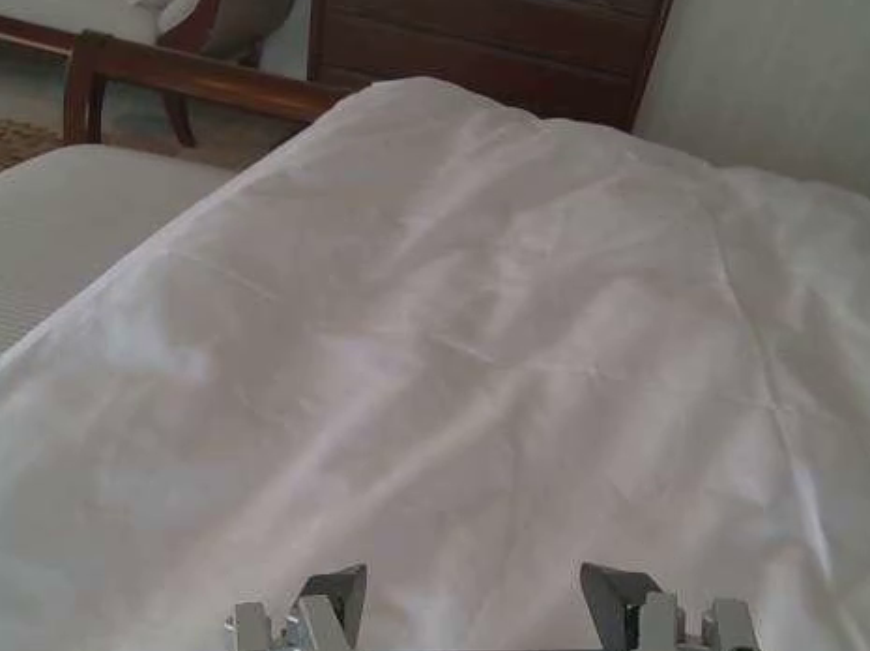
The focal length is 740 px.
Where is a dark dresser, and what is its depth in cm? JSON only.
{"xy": [549, 36], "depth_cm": 237.5}
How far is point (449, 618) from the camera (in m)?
0.329
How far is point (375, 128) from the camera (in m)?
0.873
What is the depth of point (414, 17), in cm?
240.2
